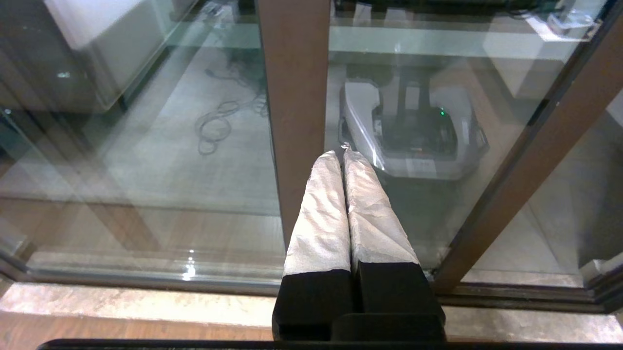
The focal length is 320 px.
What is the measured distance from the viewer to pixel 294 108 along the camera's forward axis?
221 millimetres

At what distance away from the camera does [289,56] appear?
189 millimetres

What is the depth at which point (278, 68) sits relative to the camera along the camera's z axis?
19.5 cm

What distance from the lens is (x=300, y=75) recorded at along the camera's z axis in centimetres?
19.9

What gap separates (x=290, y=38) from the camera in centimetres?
18.0

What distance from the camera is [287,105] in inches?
8.60

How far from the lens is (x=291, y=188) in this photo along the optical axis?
0.301 metres

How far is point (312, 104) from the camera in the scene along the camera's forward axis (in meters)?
0.218

